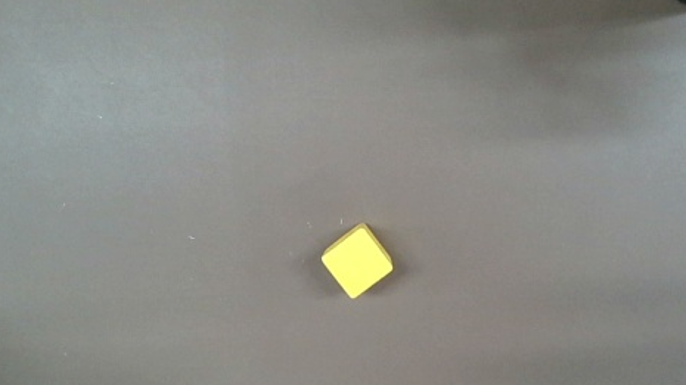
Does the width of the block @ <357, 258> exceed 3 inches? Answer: no
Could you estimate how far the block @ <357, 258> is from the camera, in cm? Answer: Maybe 52.7 centimetres.
